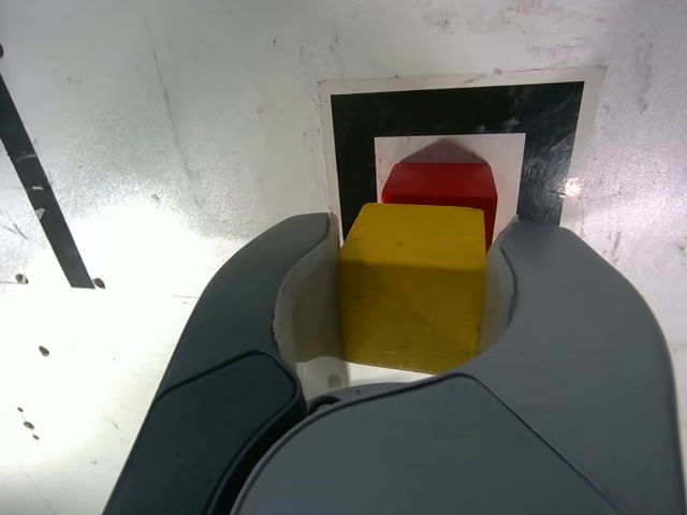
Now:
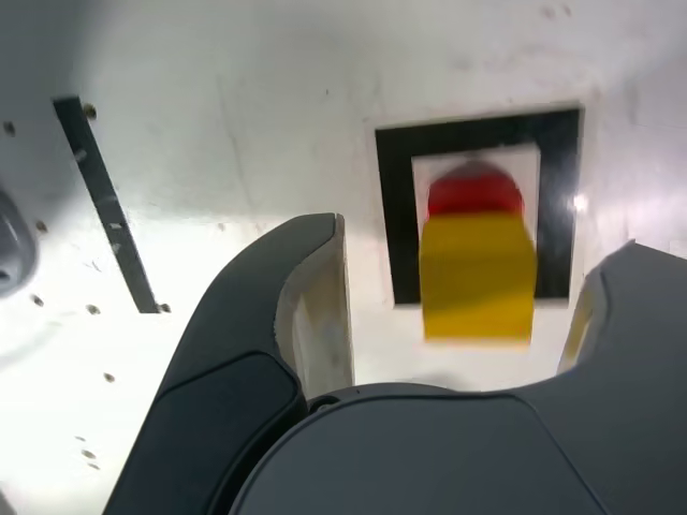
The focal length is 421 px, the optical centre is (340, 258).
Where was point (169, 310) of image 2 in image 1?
[103, 286]
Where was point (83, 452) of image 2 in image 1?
[24, 423]
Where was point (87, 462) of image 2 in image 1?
[31, 434]
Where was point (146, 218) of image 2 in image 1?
[72, 182]
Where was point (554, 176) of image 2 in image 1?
[539, 166]
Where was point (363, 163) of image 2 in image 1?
[316, 135]
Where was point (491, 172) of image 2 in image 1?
[464, 158]
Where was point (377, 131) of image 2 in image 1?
[333, 97]
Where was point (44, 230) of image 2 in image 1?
out of view
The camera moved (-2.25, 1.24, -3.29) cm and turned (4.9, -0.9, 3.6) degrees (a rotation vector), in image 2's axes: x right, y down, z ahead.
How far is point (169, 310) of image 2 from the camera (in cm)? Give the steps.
In image 1: (103, 286)
Lens distortion: small
With the camera's turn undone = (103, 286) rotated by (-4.9, 0.9, -3.6) degrees = (112, 337)
Parallax in x = 112 − 169 = -57 px
Pixels from centre = 112 − 340 = -228 px
Depth = (focal length × move right − pixels from centre × move ahead) / parallax = (421 × (-2.25) − (-228) × (-3.29)) / (-57) = (-947.25 − 750.12) / (-57) = -1697.37 / (-57) = 29.8 cm
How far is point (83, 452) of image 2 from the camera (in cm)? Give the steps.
In image 1: (24, 423)
Lens distortion: small
With the camera's turn undone = (24, 423) rotated by (-4.9, 0.9, -3.6) degrees = (34, 484)
Parallax in x = 34 − 83 = -49 px
Pixels from centre = 34 − 340 = -306 px
Depth = (focal length × move right − pixels from centre × move ahead) / parallax = (421 × (-2.25) − (-306) × (-3.29)) / (-49) = (-947.25 − 1006.74) / (-49) = -1953.99 / (-49) = 39.9 cm
